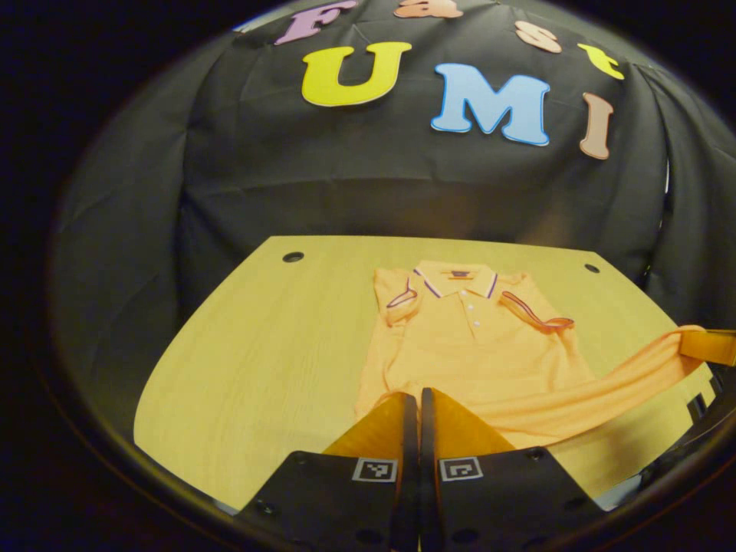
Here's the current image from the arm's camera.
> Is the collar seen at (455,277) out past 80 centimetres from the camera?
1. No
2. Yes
1
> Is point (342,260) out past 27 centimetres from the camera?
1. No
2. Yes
2
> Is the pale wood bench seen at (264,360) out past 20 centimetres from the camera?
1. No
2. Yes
2
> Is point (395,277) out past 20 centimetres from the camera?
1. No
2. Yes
2
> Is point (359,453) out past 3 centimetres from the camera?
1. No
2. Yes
2
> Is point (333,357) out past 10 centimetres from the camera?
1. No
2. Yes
2
